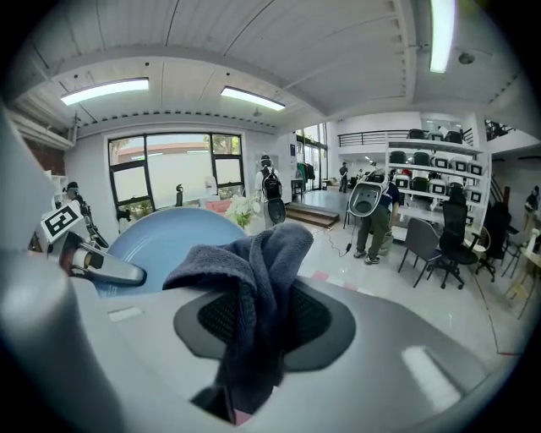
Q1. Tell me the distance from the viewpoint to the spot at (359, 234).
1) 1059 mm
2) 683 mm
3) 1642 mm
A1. 3

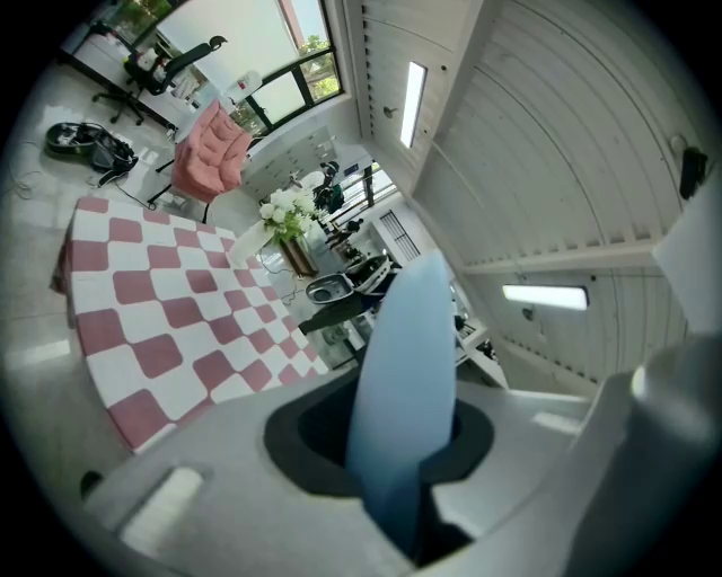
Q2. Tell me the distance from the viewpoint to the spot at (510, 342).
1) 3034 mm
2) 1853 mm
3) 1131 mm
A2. 1

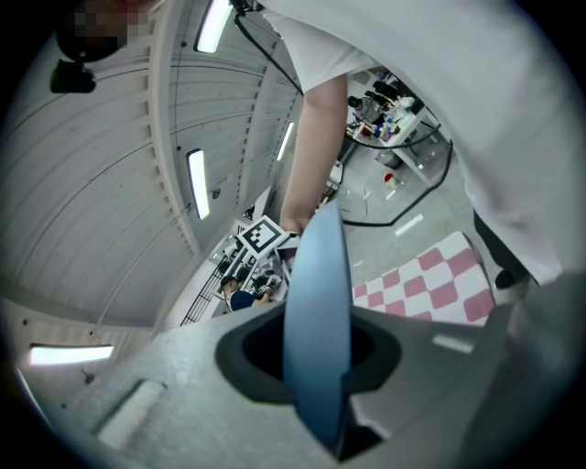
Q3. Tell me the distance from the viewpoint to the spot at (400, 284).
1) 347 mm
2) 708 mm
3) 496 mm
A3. 3

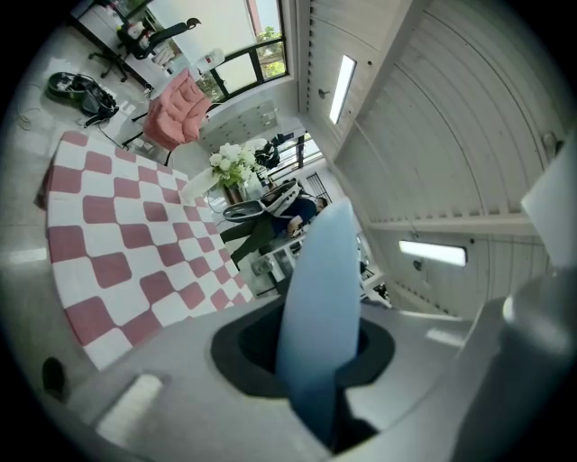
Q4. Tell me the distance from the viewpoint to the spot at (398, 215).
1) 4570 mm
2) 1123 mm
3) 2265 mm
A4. 3

